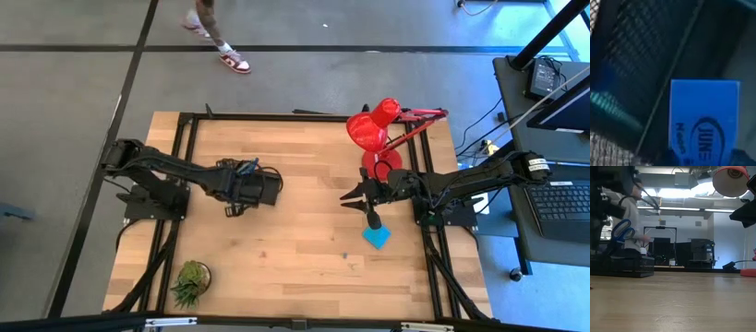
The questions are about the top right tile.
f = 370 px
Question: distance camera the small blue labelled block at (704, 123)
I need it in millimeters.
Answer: ~94 mm

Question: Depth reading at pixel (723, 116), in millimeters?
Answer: ~95 mm

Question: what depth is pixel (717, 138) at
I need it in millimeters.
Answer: ~94 mm

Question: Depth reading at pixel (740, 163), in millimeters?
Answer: ~92 mm

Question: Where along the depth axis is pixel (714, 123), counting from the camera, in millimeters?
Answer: ~94 mm

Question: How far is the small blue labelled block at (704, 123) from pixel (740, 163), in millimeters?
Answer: ~13 mm

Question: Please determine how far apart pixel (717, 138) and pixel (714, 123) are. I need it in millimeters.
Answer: ~4 mm

